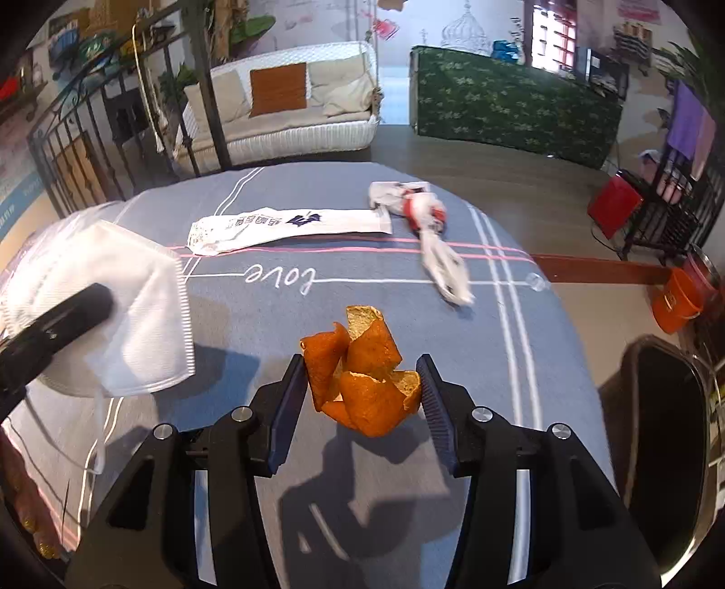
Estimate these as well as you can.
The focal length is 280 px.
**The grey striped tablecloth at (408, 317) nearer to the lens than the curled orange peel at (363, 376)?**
no

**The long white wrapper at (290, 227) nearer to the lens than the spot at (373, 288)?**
no

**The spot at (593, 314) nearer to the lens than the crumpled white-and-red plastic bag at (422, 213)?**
no

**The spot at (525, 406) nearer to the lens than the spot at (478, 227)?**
yes

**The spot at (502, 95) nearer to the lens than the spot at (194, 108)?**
no

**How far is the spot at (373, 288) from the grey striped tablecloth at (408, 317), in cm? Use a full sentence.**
The 3D distance between the spot at (373, 288) and the grey striped tablecloth at (408, 317) comes to 3.9 cm.

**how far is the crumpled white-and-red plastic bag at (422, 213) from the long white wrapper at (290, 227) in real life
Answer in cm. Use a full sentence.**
From the long white wrapper at (290, 227) to the crumpled white-and-red plastic bag at (422, 213) it is 12.5 cm.

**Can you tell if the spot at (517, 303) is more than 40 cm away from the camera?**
no

